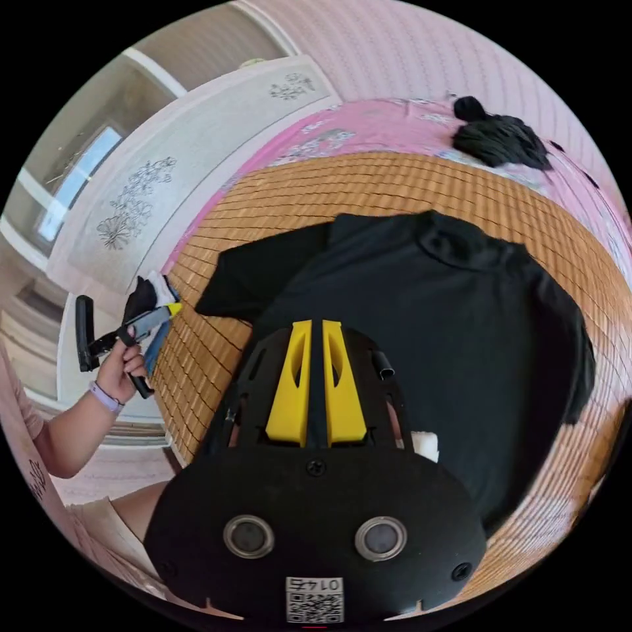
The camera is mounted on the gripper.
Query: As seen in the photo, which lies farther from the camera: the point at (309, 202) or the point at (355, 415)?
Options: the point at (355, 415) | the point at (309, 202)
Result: the point at (309, 202)
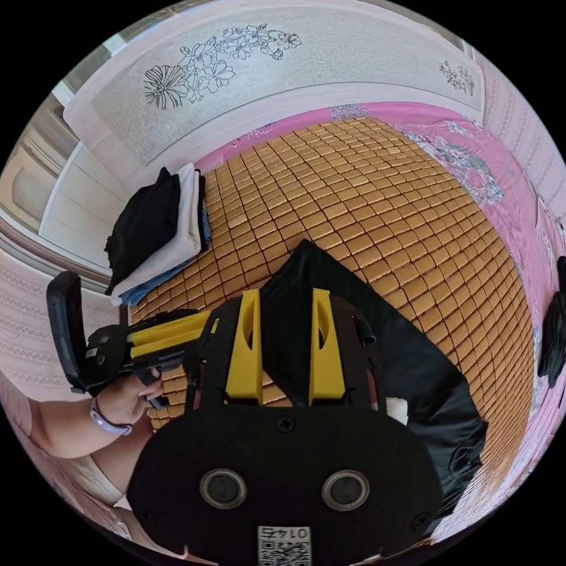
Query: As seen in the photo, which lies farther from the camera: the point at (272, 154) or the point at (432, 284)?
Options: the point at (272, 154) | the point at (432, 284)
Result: the point at (272, 154)
